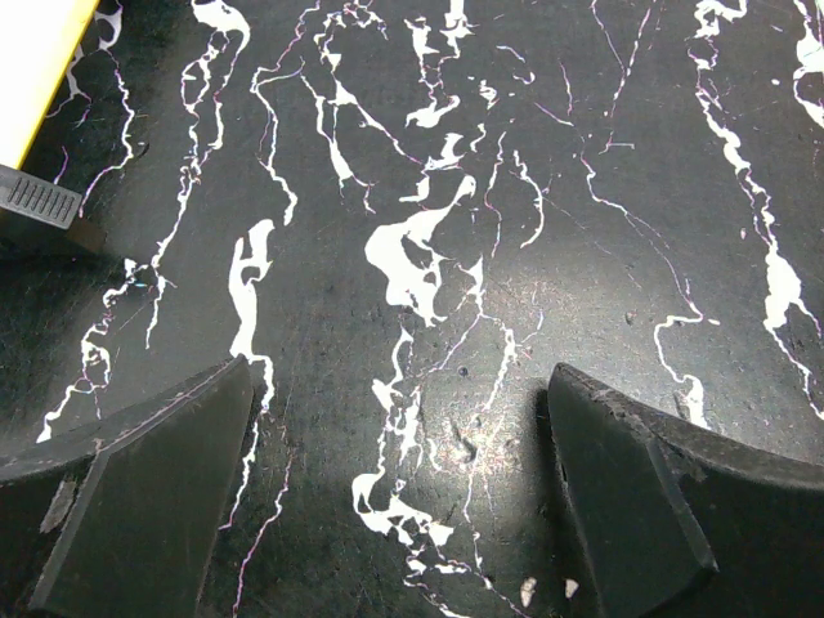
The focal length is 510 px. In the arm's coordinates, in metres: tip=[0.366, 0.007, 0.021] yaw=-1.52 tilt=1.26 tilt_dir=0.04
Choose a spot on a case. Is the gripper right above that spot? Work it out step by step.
Case: at (28, 77)
Going straight down, the gripper lands at: (396, 382)
Gap right in the picture ≈ -0.120 m
Gap up in the picture ≈ 0.093 m
Picture right, in the arm's axes = (cos(yaw), sin(yaw)) = (cos(-1.52), sin(-1.52)) = (0.051, -0.999)
Picture up, in the arm's axes = (-sin(yaw), cos(yaw)) = (0.999, 0.051)
Move = gap right · picture right + gap up · picture up = -0.120 · (0.051, -0.999) + 0.093 · (0.999, 0.051) = (0.087, 0.125) m
Goal = tip + move = (0.366, 0.007) + (0.087, 0.125) = (0.453, 0.132) m
Length of the move = √(0.087² + 0.125²) = 0.152 m
Lined up (within 0.02 m)? 0.152 ≥ 0.02, so no
